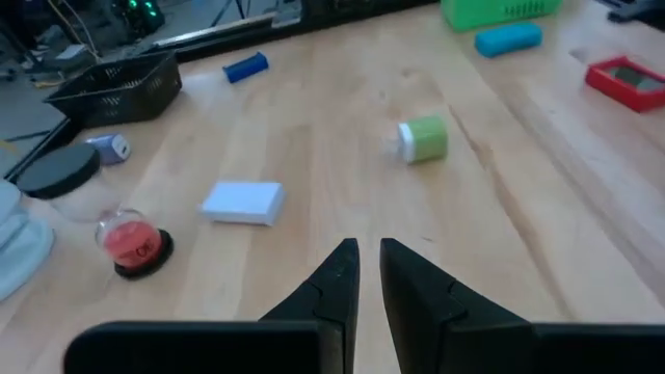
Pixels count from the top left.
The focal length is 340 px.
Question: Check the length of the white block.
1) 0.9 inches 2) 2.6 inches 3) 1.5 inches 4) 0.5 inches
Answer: 2

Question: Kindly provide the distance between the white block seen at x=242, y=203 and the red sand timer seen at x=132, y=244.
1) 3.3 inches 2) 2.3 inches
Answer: 1

